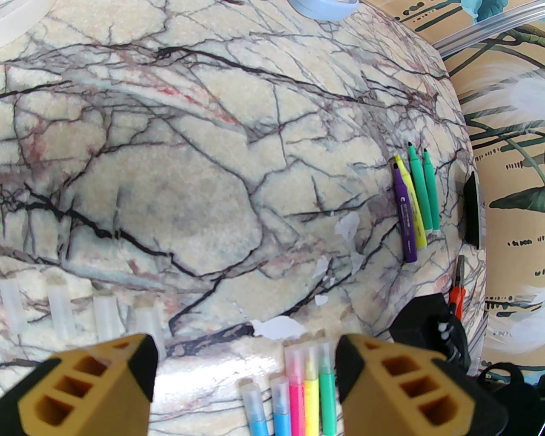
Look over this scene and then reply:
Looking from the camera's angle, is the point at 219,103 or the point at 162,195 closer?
the point at 162,195

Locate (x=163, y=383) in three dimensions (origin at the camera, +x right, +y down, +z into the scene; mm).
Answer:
(-60, 126, 169)

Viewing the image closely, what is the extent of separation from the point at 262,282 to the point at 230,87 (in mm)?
159

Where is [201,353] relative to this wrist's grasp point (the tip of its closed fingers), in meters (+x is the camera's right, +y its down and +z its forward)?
(-0.028, 0.058, 0.093)

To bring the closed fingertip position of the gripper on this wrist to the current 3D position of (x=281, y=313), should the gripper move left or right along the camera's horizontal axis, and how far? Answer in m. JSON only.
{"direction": "right", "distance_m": 0.033}

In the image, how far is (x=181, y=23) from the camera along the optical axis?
8.15 inches

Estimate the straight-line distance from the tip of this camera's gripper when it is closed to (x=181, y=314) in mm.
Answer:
103

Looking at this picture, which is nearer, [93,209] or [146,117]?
[93,209]

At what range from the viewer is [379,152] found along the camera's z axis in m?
0.296

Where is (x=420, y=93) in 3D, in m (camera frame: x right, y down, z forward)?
(0.295, -0.198, 0.383)

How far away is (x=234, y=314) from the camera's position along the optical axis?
200 mm

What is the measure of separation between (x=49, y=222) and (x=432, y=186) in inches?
16.78

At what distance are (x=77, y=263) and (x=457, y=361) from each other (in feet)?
0.998

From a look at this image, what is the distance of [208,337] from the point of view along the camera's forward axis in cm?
18.9

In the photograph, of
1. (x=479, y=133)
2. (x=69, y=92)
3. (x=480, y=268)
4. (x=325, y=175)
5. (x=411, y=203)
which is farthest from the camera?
(x=479, y=133)

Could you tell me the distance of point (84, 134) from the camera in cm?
16.6

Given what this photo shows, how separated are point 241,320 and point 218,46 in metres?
0.229

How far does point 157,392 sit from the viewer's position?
0.166 m

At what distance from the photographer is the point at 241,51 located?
230 mm

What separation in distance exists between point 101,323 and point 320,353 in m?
0.176

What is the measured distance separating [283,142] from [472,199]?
0.400 metres

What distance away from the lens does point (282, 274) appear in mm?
221

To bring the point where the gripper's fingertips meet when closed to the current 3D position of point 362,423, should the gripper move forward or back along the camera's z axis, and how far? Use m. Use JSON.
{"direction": "back", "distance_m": 0.032}

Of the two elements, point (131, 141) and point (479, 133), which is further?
point (479, 133)

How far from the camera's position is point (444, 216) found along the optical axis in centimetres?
36.4

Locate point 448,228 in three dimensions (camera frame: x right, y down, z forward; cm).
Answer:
(32.5, 3.1, 36.7)

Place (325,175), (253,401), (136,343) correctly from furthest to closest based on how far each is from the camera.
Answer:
(325,175), (253,401), (136,343)
